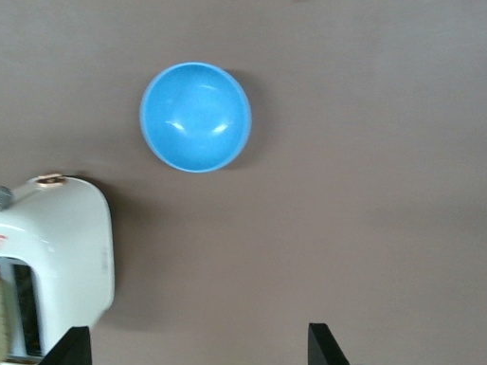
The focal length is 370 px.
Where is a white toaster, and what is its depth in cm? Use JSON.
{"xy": [44, 231], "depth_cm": 41.6}
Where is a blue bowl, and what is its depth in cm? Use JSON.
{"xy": [195, 115], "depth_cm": 50.5}
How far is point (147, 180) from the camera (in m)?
0.546
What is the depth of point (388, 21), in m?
0.448
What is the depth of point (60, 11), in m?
0.484
